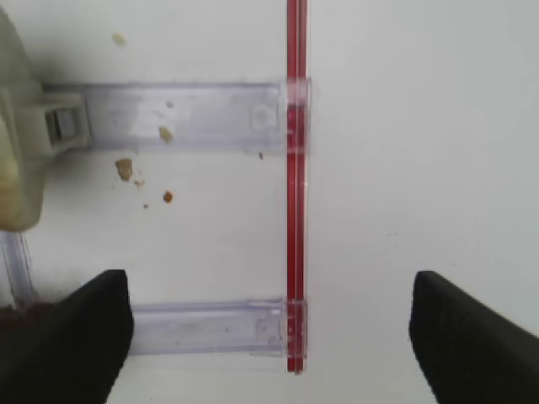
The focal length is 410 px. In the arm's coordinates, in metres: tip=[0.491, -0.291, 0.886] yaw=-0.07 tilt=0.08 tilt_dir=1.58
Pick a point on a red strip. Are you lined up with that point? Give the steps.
Red strip: at (295, 167)
Spot straight below the gripper: (271, 184)
Gap right in the picture ≈ 0.013 m
Gap up in the picture ≈ 0.011 m
Picture right, in the arm's axes = (cos(yaw), sin(yaw)) = (cos(-0.07), sin(-0.07)) = (0.998, -0.070)
Picture up, in the arm's axes = (-sin(yaw), cos(yaw)) = (0.070, 0.998)
Move = gap right · picture right + gap up · picture up = 0.013 · (0.998, -0.070) + 0.011 · (0.070, 0.998) = (0.014, 0.010) m
New position = tip + move = (0.491, -0.291) + (0.014, 0.010) = (0.505, -0.281) m
Length of the move = √(0.014² + 0.010²) = 0.017 m
Lined up (within 0.02 m)? 0.017 < 0.02, so yes
